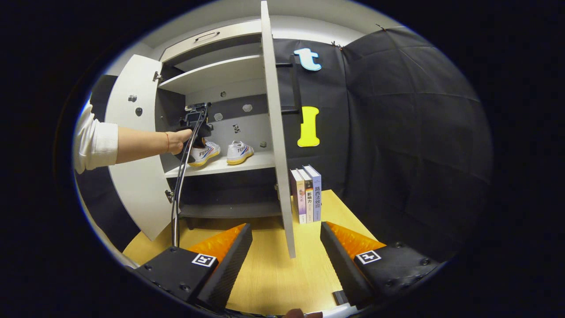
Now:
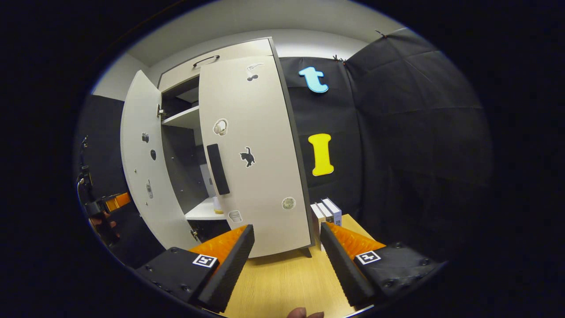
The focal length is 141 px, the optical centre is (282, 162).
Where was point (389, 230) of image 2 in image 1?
[373, 212]
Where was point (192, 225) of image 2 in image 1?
[170, 184]
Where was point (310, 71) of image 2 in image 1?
[305, 52]
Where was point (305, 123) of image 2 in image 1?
[294, 96]
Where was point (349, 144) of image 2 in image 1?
[337, 120]
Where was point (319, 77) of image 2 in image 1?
[314, 58]
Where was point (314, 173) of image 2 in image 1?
[299, 144]
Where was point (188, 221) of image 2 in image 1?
[167, 179]
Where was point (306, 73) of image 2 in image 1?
[301, 52]
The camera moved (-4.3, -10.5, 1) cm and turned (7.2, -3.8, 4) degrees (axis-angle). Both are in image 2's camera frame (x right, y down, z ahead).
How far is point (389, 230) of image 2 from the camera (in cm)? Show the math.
In image 1: (373, 212)
Lens distortion: too large to triangulate
Estimated depth ~ 66.0 cm
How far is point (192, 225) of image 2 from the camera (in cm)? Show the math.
In image 1: (170, 184)
Lens distortion: too large to triangulate
Estimated depth ~ 45.8 cm
